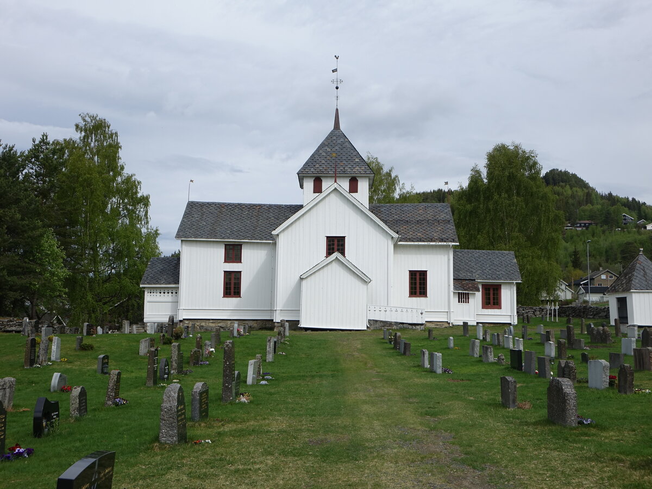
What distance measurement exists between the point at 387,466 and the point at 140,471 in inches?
134

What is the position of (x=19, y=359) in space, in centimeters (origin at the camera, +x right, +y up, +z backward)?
(-1080, -407, -2019)

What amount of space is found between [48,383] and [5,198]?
24.4m

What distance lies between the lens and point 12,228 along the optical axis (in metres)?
36.6

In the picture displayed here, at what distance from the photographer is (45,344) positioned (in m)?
19.5

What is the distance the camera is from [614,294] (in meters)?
30.9

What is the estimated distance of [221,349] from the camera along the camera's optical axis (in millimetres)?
22812

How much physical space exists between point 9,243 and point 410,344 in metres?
27.2

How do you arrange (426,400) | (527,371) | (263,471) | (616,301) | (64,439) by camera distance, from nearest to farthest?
(263,471) → (64,439) → (426,400) → (527,371) → (616,301)

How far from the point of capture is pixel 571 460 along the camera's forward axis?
8031mm

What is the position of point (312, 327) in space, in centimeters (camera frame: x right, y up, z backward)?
(-72, -447, -3094)

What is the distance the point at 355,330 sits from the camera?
100 feet

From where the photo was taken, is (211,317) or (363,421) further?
(211,317)

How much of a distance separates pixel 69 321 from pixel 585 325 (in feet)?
119

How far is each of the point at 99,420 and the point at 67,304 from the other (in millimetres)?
37769

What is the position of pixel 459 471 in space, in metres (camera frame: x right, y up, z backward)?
(1.82, -3.09, -7.80)

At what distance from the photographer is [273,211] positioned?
37688mm

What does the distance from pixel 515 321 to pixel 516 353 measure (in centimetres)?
1970

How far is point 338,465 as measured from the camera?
812 centimetres

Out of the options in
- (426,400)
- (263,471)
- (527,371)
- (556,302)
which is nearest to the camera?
(263,471)

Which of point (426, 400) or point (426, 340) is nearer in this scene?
point (426, 400)

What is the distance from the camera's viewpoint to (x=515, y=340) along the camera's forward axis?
21375 millimetres

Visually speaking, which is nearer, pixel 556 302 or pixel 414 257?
pixel 414 257
